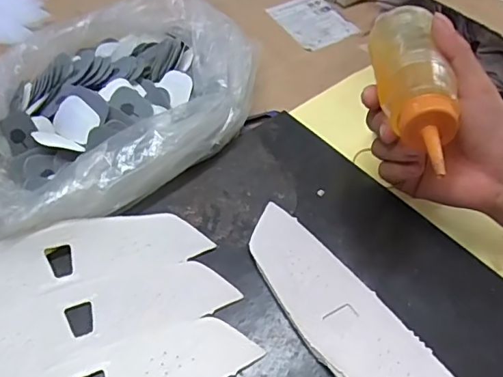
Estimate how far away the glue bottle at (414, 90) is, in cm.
32.7
